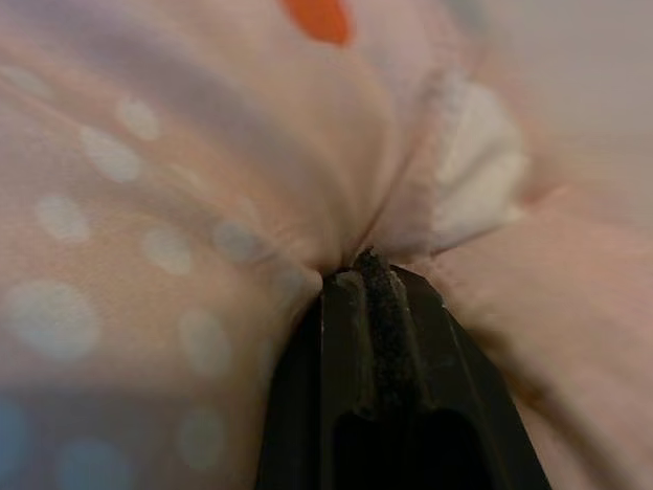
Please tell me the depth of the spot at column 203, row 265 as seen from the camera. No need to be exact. about 63 millimetres
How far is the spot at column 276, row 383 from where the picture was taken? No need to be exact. about 64 millimetres
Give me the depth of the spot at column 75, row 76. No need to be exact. about 69 millimetres
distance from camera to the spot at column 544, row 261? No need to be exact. about 93 millimetres
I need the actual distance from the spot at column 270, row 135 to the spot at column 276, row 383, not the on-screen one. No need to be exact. about 45 millimetres
